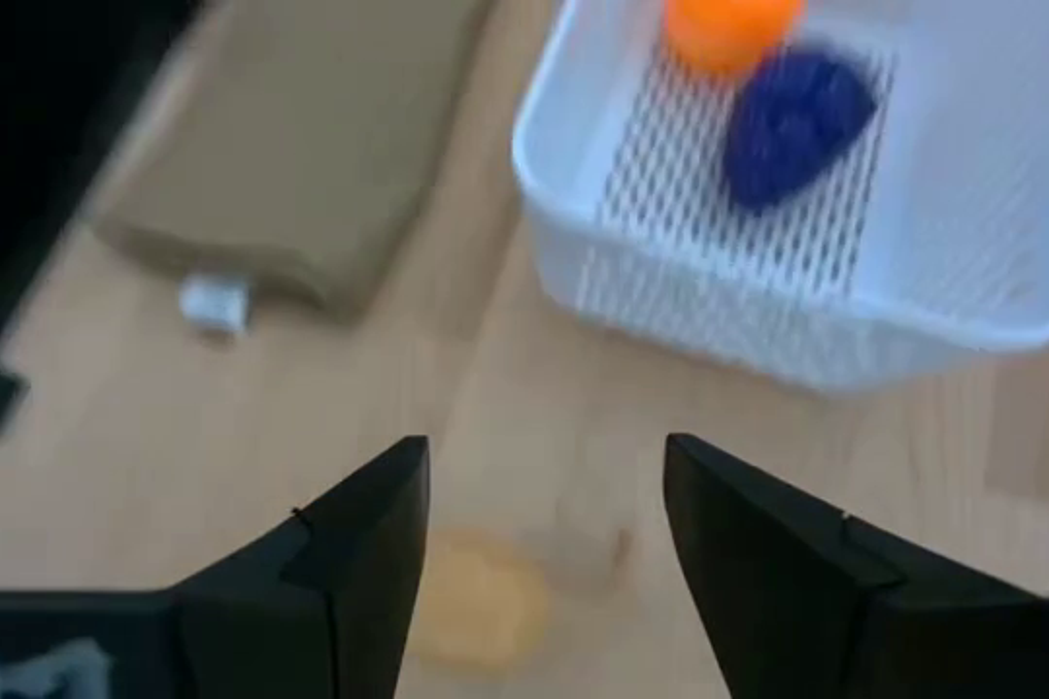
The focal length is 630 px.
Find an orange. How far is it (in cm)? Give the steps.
Location: (725, 32)
Edges: (669, 38), (781, 38)
Apparent size = 781 - 669 = 112 px
Physical size ~ 4.3 cm
Depth = focal length * physical size / apparent size = 630 * 4.3 / 112 = 24.2 cm
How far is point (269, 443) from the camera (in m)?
0.236
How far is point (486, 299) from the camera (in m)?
0.247
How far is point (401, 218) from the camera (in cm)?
25.0
